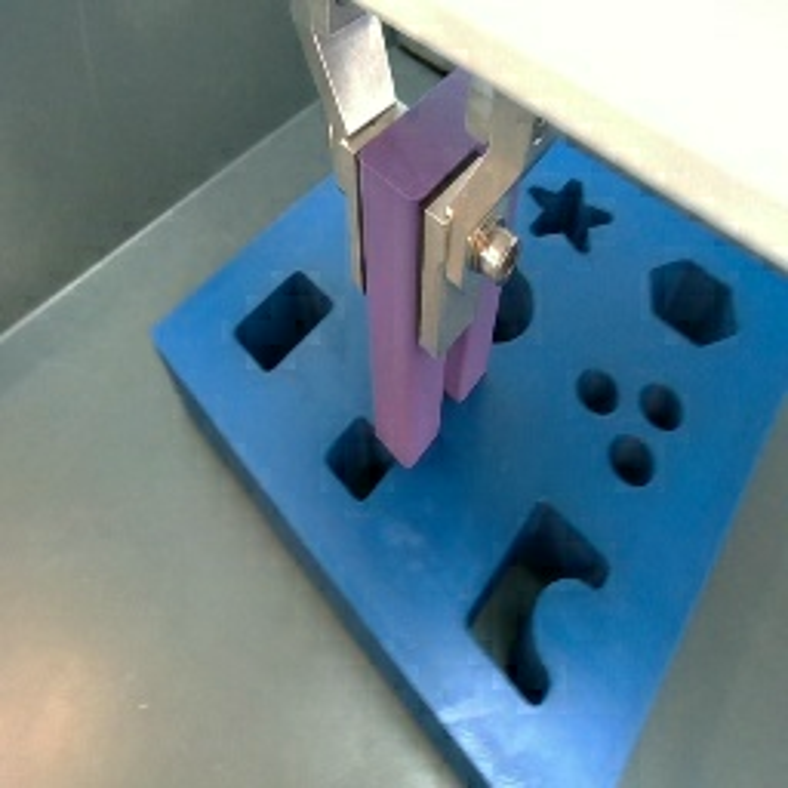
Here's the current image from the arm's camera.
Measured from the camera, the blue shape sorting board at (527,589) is 21.7 centimetres away.
